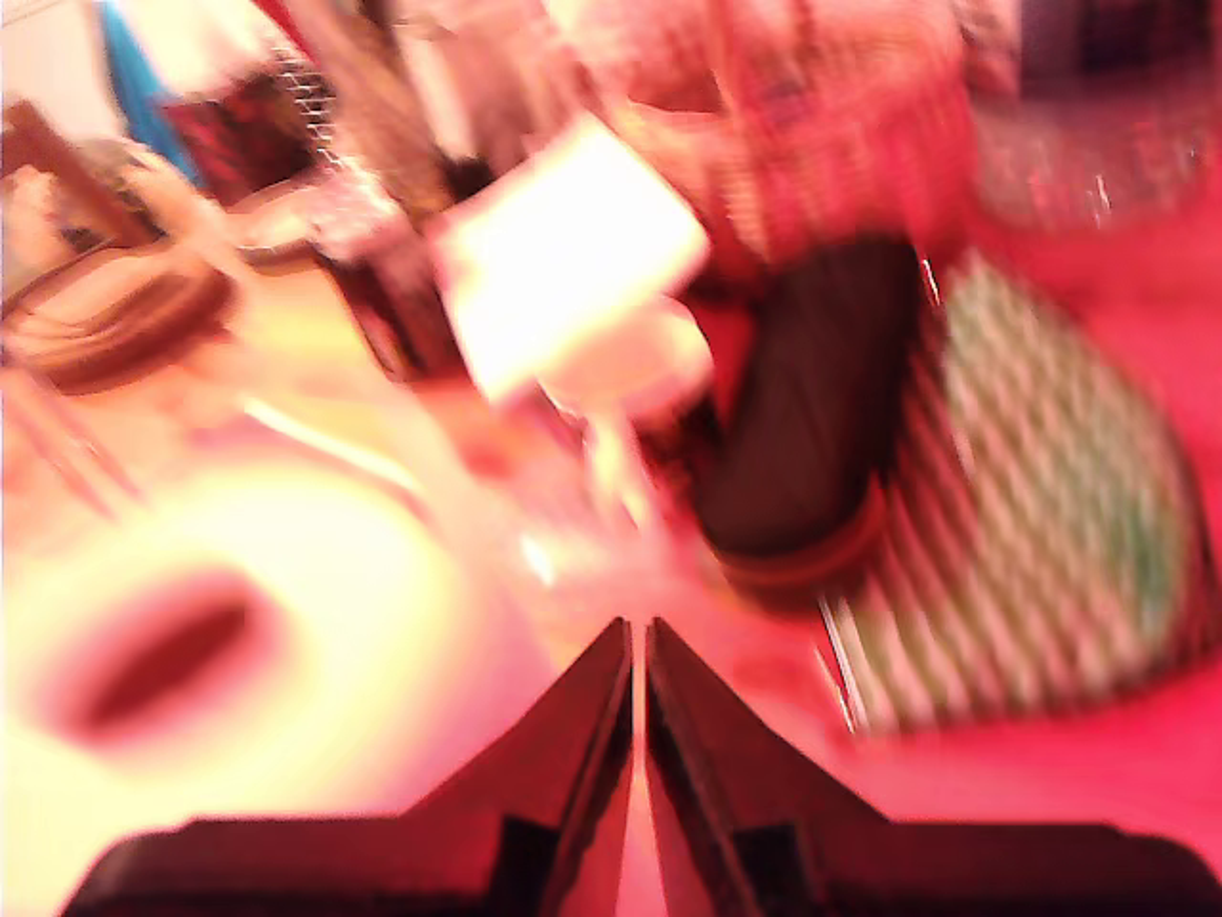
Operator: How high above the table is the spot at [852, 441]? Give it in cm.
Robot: It's 6.3 centimeters up.
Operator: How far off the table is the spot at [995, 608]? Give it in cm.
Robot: Its height is 2.4 centimeters.
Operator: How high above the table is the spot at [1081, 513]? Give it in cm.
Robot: It's 3.4 centimeters up.
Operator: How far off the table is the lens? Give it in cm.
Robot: It's 32.0 centimeters up.
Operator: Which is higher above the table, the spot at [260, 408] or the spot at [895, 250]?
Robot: The spot at [895, 250] is higher.
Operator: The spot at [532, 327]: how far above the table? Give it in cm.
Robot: Its height is 6.9 centimeters.
